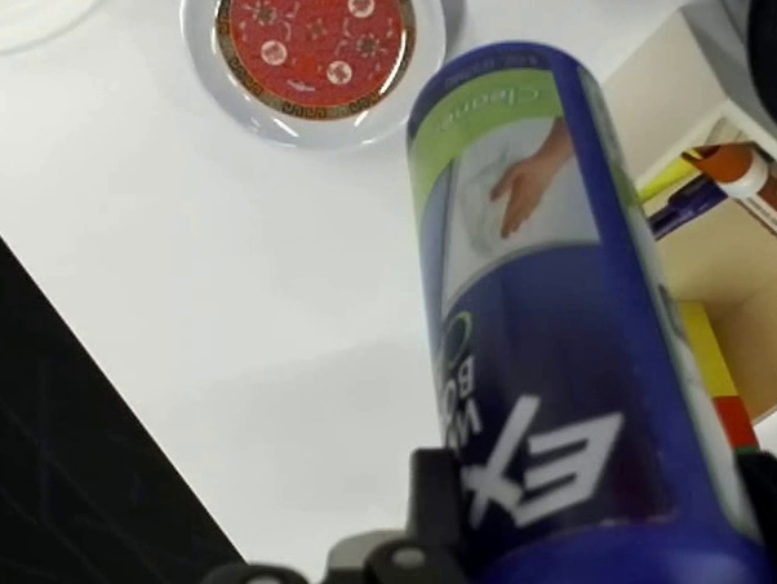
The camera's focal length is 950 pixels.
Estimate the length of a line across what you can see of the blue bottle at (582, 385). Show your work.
Real size ≈ 4.3 cm
Endpoints: (445, 430), (689, 351)
Size in the image = sqrt((689 - 445)^2 + (430 - 351)^2) = 256 px
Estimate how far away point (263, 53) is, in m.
0.319
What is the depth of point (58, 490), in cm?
168.3
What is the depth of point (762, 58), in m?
0.240
